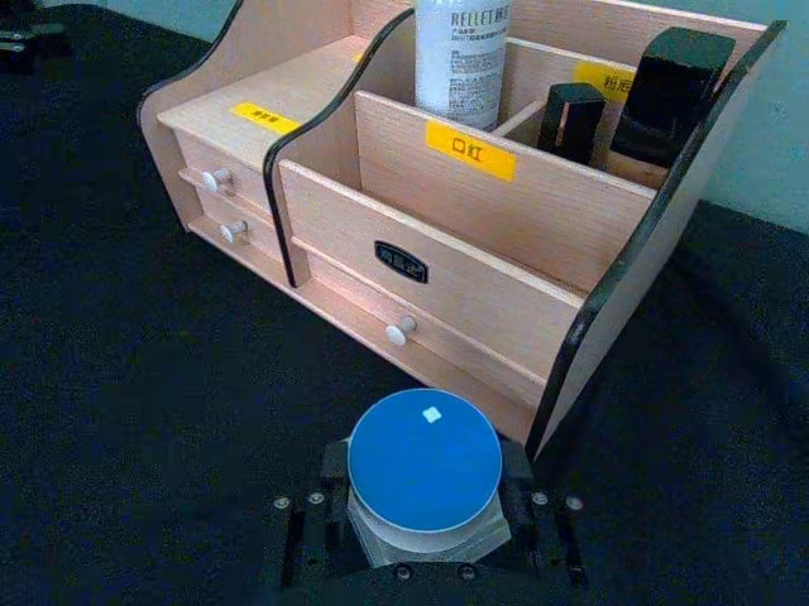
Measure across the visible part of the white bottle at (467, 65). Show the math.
Real span ≈ 4.3 cm
Edge pixels: (415, 65), (503, 65)
Apparent span = 503 - 415 = 88 px
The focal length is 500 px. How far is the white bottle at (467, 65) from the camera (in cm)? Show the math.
Distance = focal length × real span / apparent span = 500 × 4.3 / 88 = 24.4 cm
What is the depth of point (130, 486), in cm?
22.4
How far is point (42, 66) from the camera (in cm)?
57.2
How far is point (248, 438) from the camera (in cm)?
23.9
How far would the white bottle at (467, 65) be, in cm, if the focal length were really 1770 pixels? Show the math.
Distance = focal length × real span / apparent span = 1770 × 4.3 / 88 = 86.5 cm
